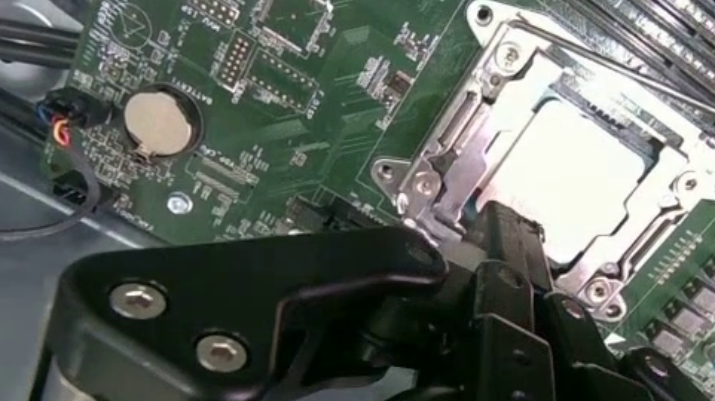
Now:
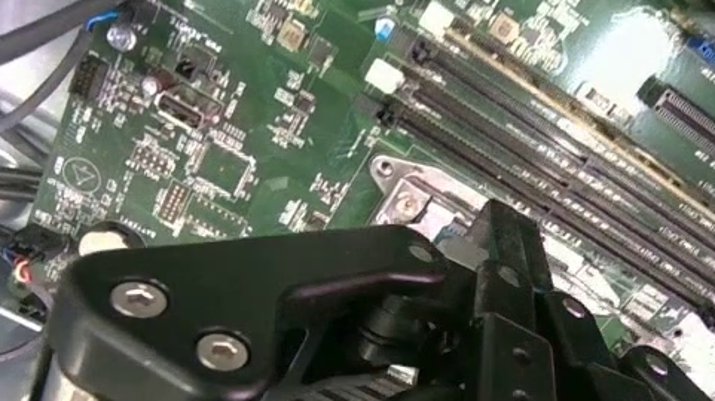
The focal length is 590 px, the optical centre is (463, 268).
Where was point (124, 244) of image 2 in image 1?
[177, 107]
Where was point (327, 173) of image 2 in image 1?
[416, 22]
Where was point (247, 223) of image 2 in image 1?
[319, 86]
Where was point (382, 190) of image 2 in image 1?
[479, 42]
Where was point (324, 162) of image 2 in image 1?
[413, 8]
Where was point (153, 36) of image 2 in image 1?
out of view
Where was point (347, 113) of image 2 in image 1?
out of view
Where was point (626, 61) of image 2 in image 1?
out of view
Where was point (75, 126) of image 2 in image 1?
out of view
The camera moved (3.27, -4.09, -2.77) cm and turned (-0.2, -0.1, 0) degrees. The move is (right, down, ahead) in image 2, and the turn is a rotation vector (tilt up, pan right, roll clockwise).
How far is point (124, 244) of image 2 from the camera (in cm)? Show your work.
Same point in image 1: (177, 107)
Lens distortion: small
Corrected for the turn = (177, 107) rotated by (0.2, 0.1, 0) degrees = (178, 105)
Disparity in y = 105 − 244 = -139 px
Pixels from centre = 105 − 268 = -163 px
Depth = (focal length × move down − pixels from centre × move ahead) / disparity = (590 × (-4.09) − (-163) × (-2.77)) / (-139) = (-2413.1 − 451.51) / (-139) = -2864.61 / (-139) = 20.6 cm
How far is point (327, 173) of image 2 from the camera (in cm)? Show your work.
Same point in image 1: (416, 22)
Lens distortion: small
Corrected for the turn = (416, 22) rotated by (0.2, 0.1, 0) degrees = (417, 20)
Disparity in y = 20 − 173 = -153 px
Pixels from centre = 20 − 268 = -248 px
Depth = (focal length × move down − pixels from centre × move ahead) / disparity = (590 × (-4.09) − (-248) × (-2.77)) / (-153) = (-2413.1 − 686.96) / (-153) = -3100.06 / (-153) = 20.3 cm
